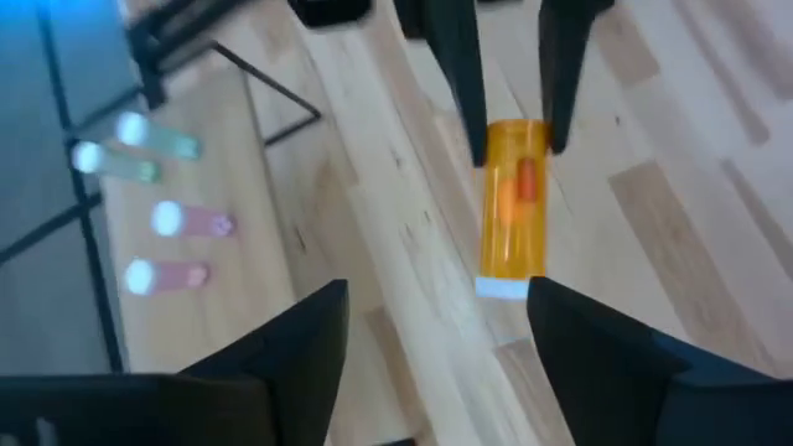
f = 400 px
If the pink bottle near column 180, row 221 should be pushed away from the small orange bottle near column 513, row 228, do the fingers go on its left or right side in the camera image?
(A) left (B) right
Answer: (B)
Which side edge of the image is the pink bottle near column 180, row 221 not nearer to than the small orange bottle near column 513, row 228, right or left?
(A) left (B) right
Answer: (B)
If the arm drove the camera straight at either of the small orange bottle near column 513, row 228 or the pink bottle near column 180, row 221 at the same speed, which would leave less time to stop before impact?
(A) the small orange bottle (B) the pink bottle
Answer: (A)
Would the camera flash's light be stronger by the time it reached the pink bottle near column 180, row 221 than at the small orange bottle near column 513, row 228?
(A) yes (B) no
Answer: (B)
